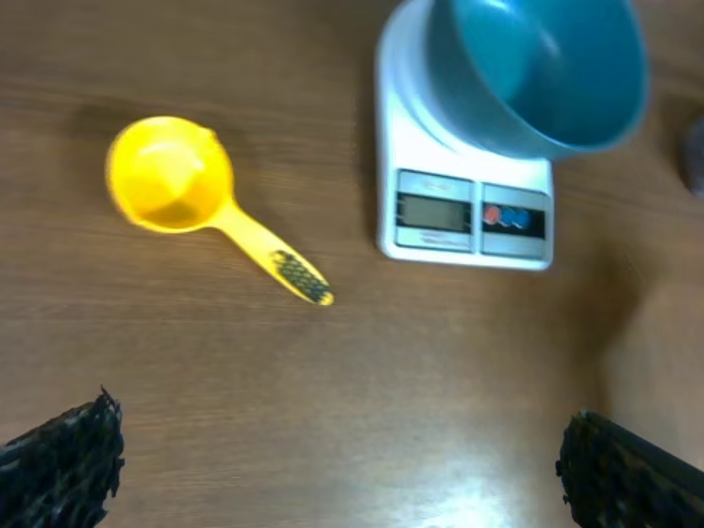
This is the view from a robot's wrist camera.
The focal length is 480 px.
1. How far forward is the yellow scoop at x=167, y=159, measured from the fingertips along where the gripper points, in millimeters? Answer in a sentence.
The forward offset of the yellow scoop at x=167, y=159 from the gripper's fingertips along the approach axis is 210 millimeters.
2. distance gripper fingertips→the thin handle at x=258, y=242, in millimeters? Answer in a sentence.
From the fingertips, the distance to the thin handle at x=258, y=242 comes to 214 millimeters.
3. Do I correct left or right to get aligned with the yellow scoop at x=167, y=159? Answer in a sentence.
The lateral correction needed for the yellow scoop at x=167, y=159 is to the left.
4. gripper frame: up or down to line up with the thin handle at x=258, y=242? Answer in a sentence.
In the end effector's frame, the vertical direction toward the thin handle at x=258, y=242 is down.
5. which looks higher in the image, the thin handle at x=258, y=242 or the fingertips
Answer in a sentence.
In the image, the thin handle at x=258, y=242 appears higher than the fingertips.
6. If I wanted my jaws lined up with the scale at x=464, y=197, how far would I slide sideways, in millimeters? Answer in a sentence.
To line the gripper up with the scale at x=464, y=197, it needs to move 85 millimeters to the right.
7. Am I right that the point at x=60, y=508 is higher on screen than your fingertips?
No.
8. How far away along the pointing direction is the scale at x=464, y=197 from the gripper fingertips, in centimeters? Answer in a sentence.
For the fingertips to be even with the scale at x=464, y=197, the arm must advance 27.2 centimeters.
